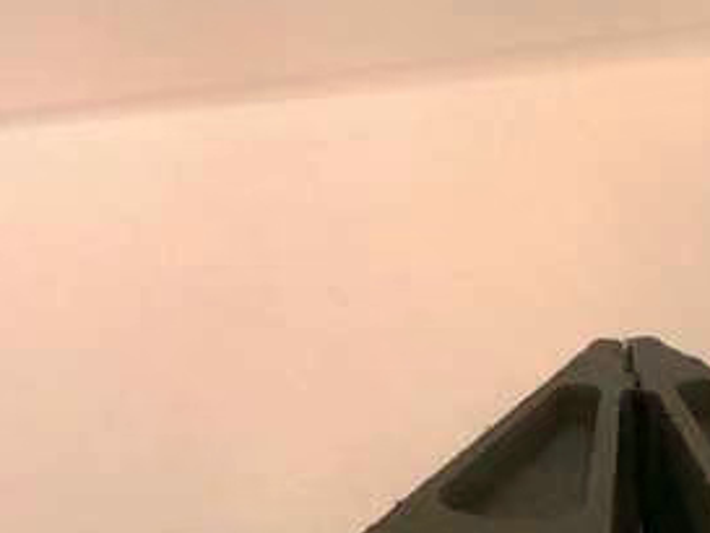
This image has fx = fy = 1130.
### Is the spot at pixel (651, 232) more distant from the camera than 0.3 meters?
Yes.

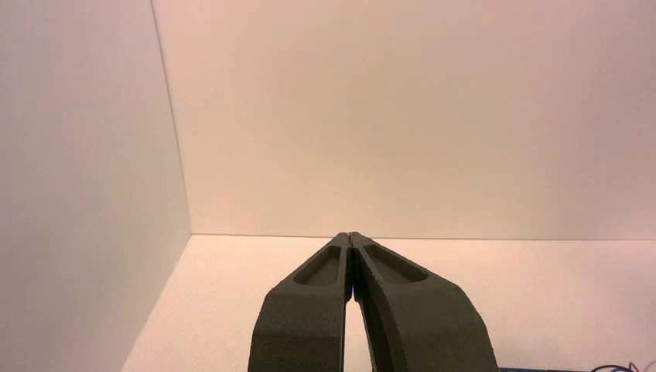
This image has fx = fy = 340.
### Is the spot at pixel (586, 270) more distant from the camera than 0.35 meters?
Yes.

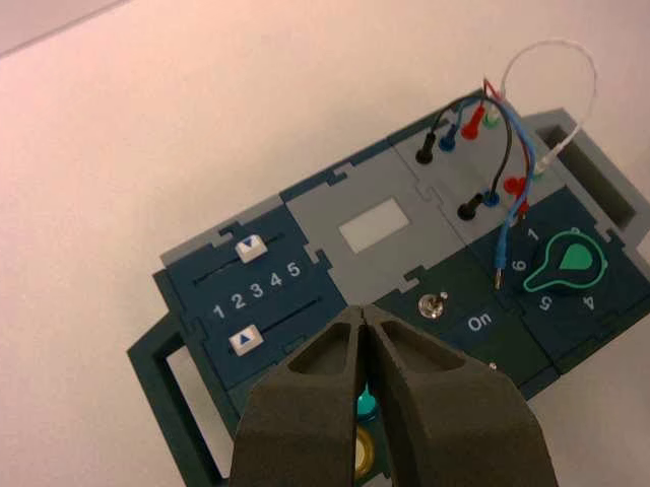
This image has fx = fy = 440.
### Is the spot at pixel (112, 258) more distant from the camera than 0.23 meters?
Yes.

